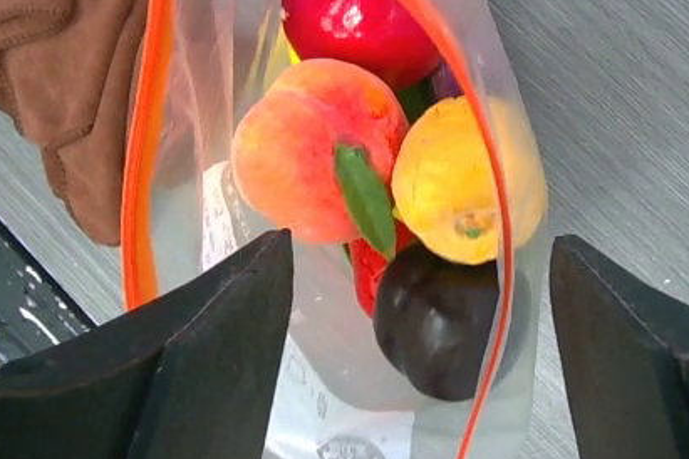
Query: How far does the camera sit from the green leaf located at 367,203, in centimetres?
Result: The depth is 23cm.
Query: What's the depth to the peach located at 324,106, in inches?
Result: About 9in.
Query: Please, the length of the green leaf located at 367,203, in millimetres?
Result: It comes to about 45mm.
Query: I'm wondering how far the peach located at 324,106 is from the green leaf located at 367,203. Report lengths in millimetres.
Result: Looks like 37mm.
